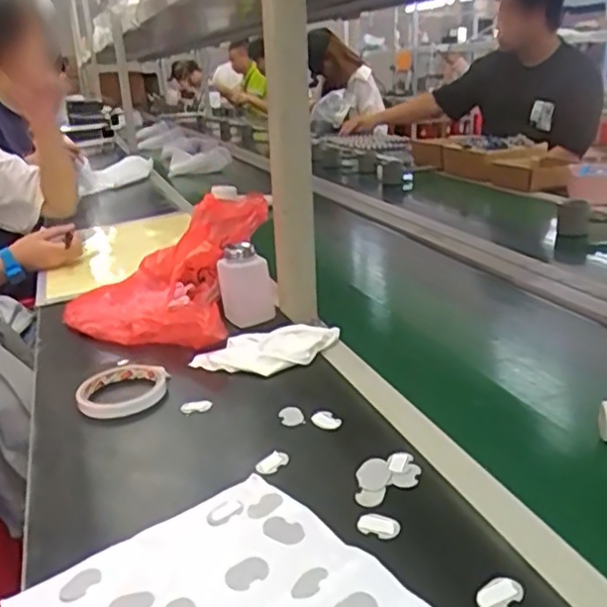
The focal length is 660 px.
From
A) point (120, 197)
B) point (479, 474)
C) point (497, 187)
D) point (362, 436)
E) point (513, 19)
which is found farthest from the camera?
point (513, 19)

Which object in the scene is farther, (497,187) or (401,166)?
(401,166)

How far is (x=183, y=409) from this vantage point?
2.110 feet

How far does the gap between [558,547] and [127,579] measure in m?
0.28

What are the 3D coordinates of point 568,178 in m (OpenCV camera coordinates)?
(0.563, -0.265, 1.391)

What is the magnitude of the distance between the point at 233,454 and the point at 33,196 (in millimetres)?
933

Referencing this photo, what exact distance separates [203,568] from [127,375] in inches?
12.79

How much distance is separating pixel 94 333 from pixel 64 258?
347 millimetres

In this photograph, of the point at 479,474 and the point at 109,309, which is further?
the point at 109,309

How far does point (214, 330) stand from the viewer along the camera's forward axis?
744mm

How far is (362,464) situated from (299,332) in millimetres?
259

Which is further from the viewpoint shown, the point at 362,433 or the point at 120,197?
the point at 120,197

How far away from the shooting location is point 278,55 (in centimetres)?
69.9

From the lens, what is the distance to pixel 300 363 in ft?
2.29

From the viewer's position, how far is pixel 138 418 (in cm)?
64.0

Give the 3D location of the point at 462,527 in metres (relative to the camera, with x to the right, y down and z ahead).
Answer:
(0.109, 0.153, 0.447)

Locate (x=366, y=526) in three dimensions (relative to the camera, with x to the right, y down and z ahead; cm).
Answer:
(4.5, 15.7, 46.1)

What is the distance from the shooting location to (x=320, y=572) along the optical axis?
413mm

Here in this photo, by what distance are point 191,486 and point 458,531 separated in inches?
8.88

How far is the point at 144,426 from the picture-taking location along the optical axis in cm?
63.0

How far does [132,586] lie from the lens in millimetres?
422

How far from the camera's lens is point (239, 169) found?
7.160 ft

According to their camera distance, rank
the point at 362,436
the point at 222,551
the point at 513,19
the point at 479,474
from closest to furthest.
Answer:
the point at 222,551
the point at 479,474
the point at 362,436
the point at 513,19
